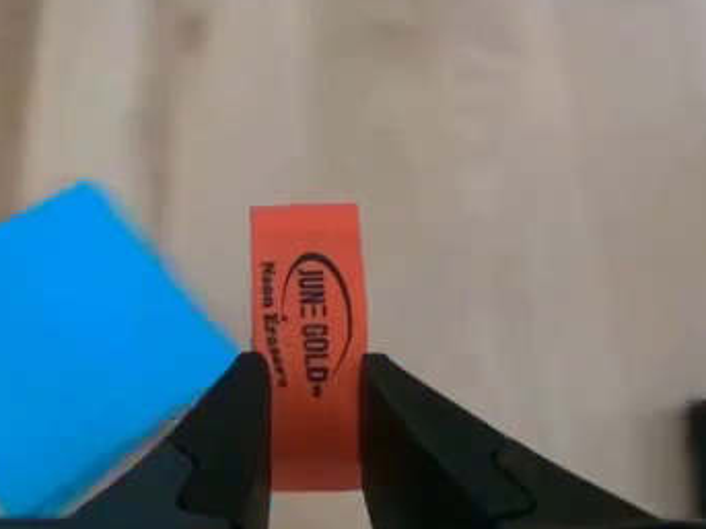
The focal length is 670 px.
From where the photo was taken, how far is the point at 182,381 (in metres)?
0.17

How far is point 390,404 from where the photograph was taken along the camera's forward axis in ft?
0.28

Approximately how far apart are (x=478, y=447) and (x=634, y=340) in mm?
165

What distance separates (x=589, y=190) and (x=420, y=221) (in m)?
0.06

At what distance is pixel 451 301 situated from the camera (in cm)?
21.4

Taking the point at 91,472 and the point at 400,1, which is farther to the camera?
the point at 400,1

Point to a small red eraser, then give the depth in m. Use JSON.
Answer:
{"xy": [305, 313], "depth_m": 0.100}

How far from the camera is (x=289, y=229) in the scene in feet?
0.34

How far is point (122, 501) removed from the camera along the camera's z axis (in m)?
0.06

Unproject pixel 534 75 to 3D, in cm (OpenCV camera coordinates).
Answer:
(6.2, -6.7, 24.9)

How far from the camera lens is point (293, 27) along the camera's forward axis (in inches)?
9.27

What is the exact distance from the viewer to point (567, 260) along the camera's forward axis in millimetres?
227

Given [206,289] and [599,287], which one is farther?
[599,287]

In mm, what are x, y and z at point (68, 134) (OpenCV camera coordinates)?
(-92, -42, 205)

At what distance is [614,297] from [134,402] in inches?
5.99

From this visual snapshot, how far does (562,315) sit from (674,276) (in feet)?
0.14

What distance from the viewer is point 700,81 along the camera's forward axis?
0.861 feet

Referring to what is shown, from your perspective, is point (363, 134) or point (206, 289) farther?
point (363, 134)
